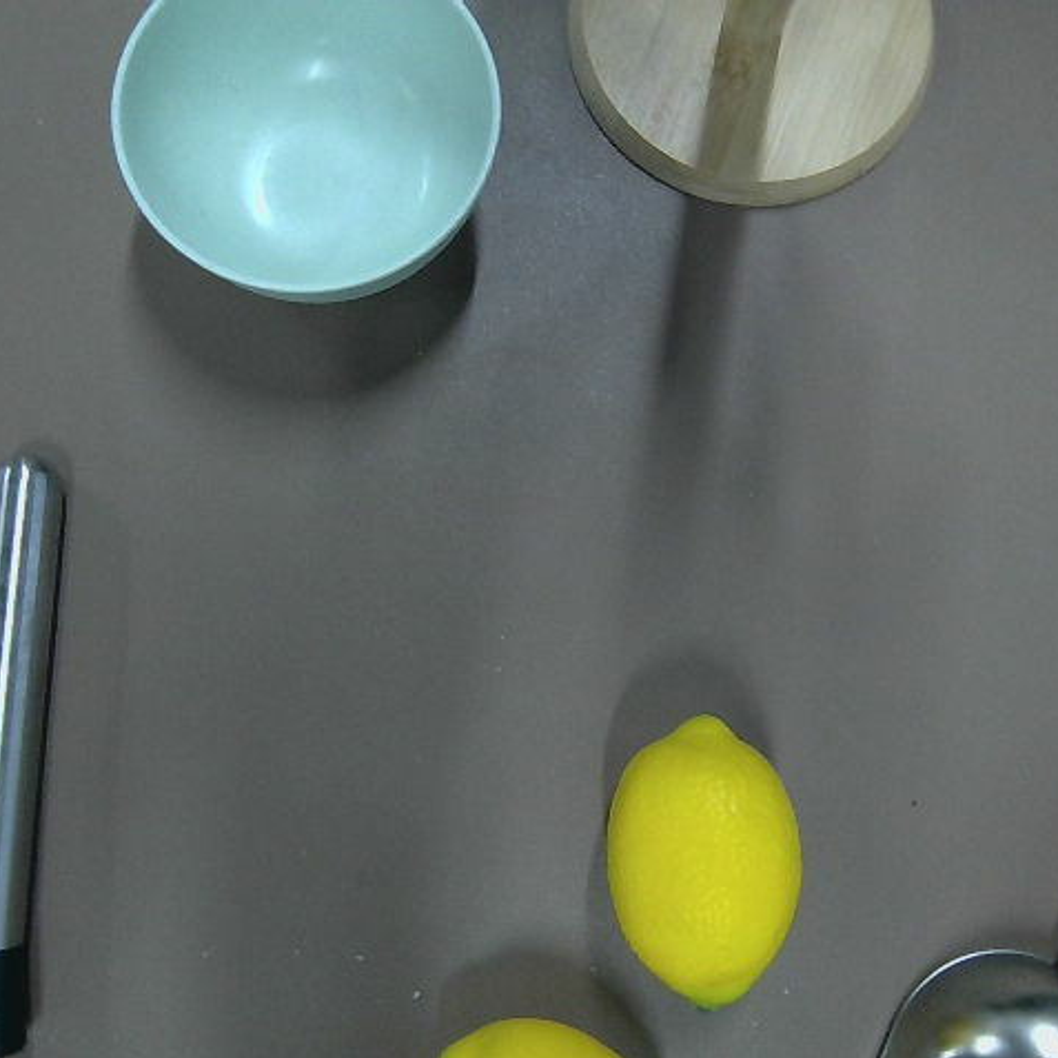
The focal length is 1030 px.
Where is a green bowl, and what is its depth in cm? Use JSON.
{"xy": [304, 143], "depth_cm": 40.5}
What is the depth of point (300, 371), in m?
0.399
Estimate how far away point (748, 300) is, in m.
0.408
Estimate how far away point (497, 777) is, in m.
0.380
